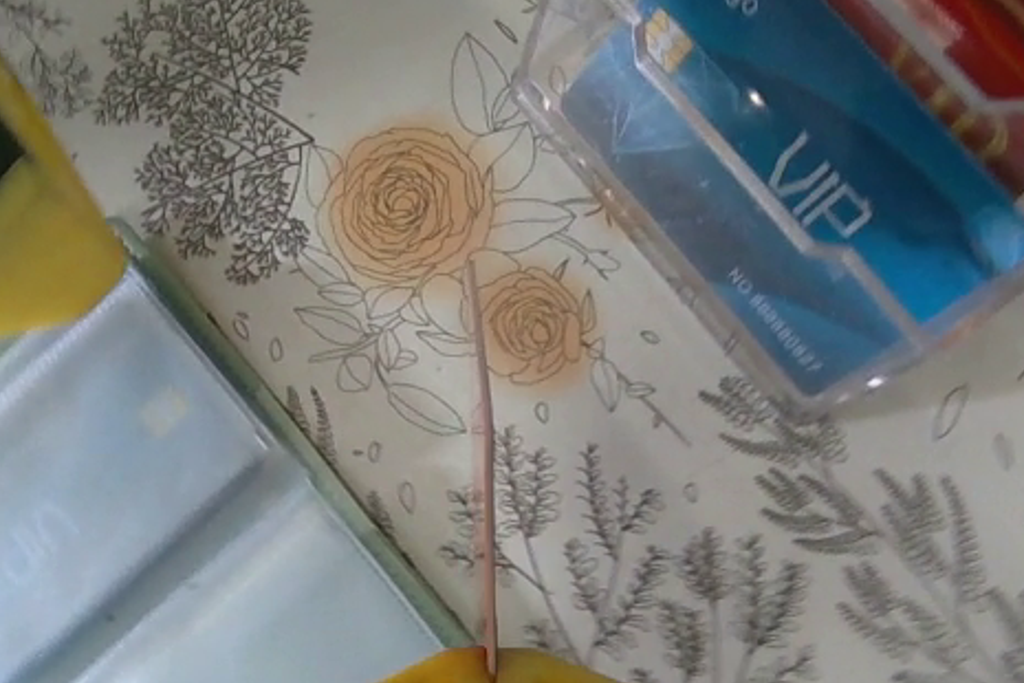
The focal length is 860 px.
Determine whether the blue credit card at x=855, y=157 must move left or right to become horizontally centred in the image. left
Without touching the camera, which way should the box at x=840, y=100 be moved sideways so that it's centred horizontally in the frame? left
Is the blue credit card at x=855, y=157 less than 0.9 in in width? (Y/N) N
